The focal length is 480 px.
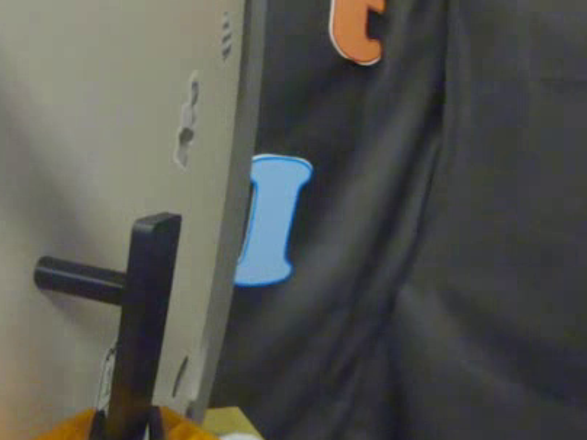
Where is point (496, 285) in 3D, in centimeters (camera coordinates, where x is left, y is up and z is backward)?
(-48.0, -16.1, -102.5)

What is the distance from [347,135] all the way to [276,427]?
3.102 feet

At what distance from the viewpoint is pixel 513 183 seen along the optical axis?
3.306ft

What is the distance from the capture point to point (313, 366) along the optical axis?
1.259 meters

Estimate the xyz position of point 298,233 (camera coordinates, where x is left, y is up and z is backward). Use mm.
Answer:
(-14, -35, -1151)

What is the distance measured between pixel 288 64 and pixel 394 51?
0.308 m

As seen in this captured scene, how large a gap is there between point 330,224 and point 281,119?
313 millimetres

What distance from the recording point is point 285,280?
1.180 meters

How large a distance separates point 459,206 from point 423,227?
0.428 ft

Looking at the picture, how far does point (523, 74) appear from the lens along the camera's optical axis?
0.968 m

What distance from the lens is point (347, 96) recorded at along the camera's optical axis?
3.664 ft

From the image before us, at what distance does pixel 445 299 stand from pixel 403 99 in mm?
565

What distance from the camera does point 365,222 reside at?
1.164 m

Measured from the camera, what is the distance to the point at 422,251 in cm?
123.0

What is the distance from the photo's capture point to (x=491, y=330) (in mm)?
1016

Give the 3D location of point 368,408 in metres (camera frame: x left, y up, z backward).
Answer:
(-0.263, -0.633, -1.333)

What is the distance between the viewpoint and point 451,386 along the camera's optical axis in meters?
1.078

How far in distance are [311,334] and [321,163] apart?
50.0 centimetres
